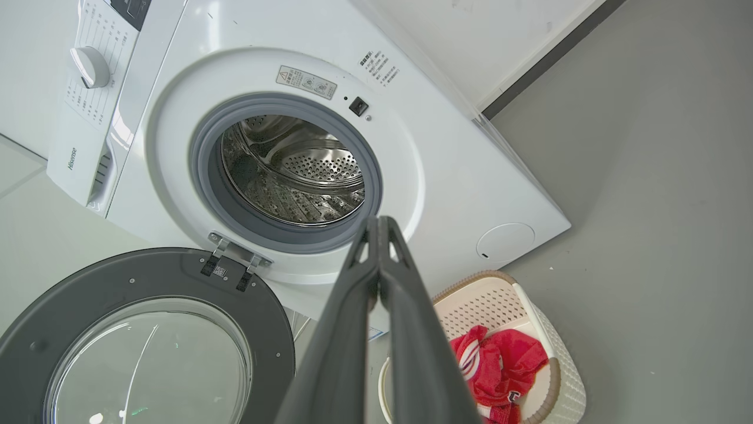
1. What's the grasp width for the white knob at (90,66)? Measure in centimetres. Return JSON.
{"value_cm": 3.8}
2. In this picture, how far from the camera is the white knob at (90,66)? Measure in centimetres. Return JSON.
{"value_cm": 38.4}
